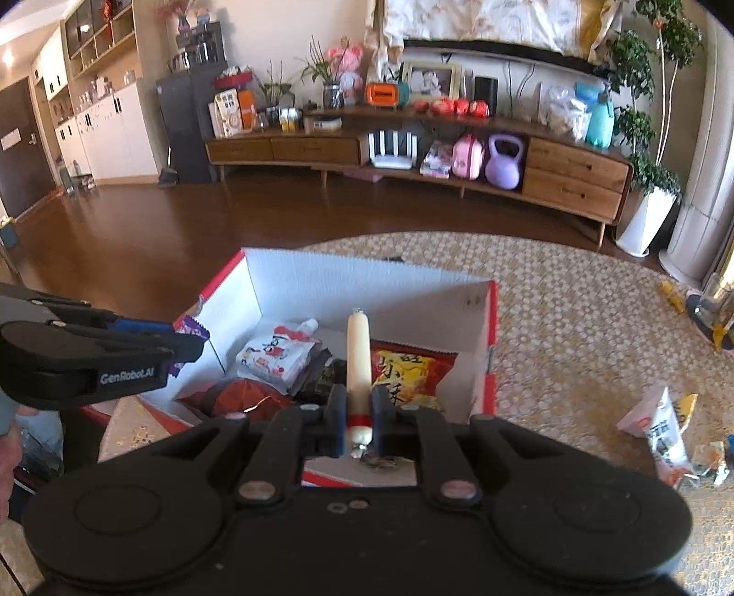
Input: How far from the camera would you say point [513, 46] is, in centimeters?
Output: It's 113.8 centimeters away.
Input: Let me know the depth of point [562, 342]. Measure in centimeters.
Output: 38.0 centimeters, roughly.
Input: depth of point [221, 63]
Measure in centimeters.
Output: Somewhere near 178.8 centimeters.
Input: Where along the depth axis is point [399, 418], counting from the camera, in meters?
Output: Depth: 0.098 meters.
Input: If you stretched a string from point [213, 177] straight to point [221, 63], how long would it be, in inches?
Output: It's about 34.4 inches.
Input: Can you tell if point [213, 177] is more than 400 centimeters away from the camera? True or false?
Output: false
